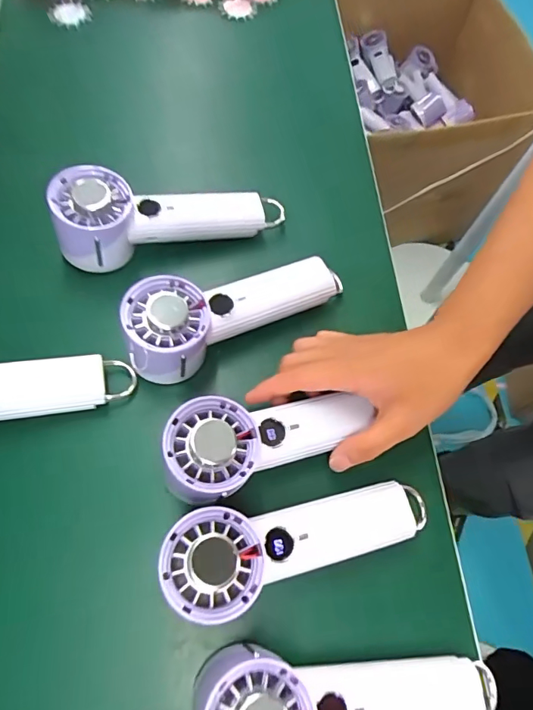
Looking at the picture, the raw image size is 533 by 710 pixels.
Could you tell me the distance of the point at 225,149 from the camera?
2.361 feet

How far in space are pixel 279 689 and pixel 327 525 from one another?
0.323 ft

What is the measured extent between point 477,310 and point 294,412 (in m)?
0.147

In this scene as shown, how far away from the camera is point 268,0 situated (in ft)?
1.965

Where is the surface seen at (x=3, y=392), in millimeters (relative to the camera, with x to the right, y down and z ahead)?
(-189, 27, 347)

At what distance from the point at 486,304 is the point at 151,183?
543 millimetres

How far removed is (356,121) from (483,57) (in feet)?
2.926

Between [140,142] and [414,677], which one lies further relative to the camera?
[140,142]

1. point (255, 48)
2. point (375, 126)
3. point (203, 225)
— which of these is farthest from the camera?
point (375, 126)

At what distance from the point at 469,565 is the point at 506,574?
8.3 cm

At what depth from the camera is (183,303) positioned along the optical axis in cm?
35.7

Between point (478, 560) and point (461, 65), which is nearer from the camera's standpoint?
point (478, 560)

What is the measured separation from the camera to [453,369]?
0.332 m

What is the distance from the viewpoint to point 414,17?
1212mm

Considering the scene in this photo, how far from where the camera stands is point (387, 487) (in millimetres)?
355

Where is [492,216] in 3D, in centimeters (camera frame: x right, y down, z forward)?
(42.6, -26.1, 90.8)

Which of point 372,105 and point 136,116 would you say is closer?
point 136,116

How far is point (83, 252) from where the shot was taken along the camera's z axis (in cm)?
39.8

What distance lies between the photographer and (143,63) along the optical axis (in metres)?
0.593

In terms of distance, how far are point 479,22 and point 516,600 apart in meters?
1.457

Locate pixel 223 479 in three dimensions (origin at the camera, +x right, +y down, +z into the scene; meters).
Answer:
(-0.028, 0.082, 0.318)

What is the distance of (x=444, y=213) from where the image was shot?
121.2 cm

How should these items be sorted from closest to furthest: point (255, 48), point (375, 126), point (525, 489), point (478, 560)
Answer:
point (255, 48), point (525, 489), point (478, 560), point (375, 126)
